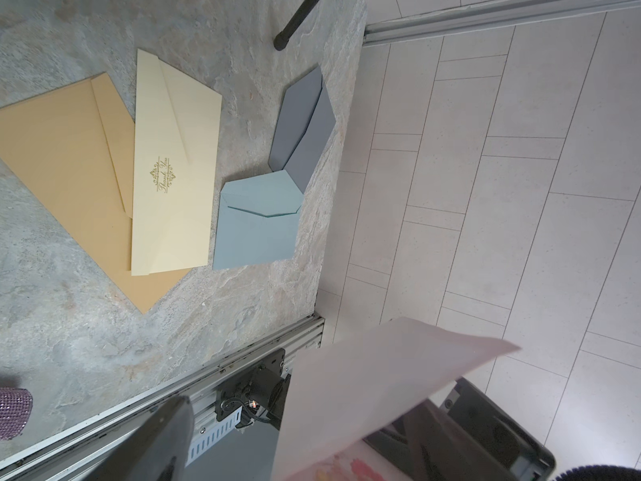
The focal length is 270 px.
Q1. Is the point at (456, 211) more than 10 inches from where the picture was taken? Write 1 for yes and 0 for no.
A1. 1

Q2. What's the camera depth reading for the point at (142, 177)?
A2. About 11.3 inches.

Q3. How far from the camera would you say the point at (11, 281) is?
A3. About 8.2 inches.

Q4. What's the as-the-crow-flies distance from the point at (218, 279) to the point at (456, 211)?
A4. About 21.5 inches.

Q5. Which one's nearer, the point at (8, 437) or the point at (606, 53)?
A5. The point at (8, 437).

Q6. which of the point at (218, 279) and the point at (452, 126) does the camera see from farther away
A6. The point at (452, 126).

